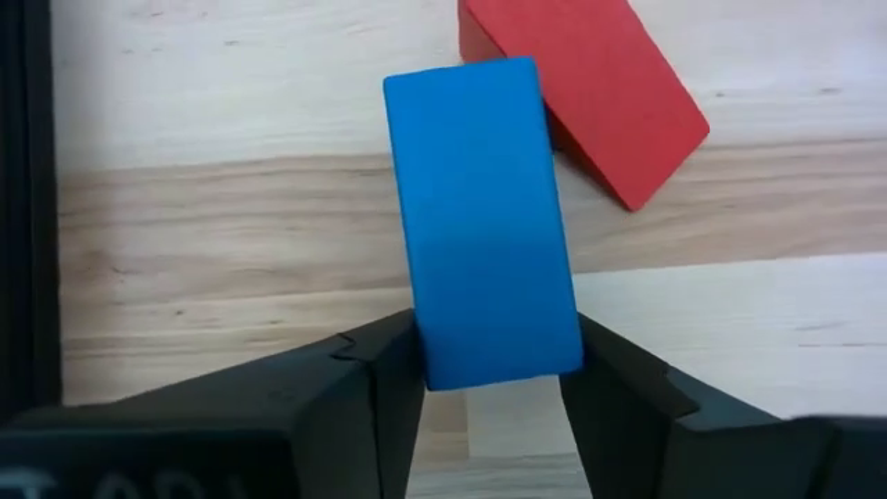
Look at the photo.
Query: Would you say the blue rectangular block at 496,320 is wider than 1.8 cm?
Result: yes
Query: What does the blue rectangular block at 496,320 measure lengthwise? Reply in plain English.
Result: The physical length of the blue rectangular block at 496,320 comes to roughly 5.8 cm.
